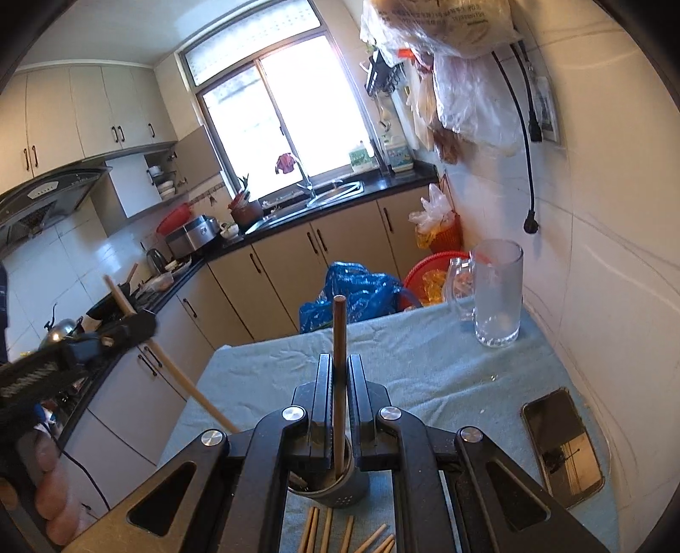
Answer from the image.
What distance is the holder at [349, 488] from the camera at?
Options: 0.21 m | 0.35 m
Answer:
0.21 m
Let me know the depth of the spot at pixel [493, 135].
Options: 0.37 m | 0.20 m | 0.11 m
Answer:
0.37 m
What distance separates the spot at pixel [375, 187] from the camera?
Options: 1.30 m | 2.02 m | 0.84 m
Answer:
1.30 m
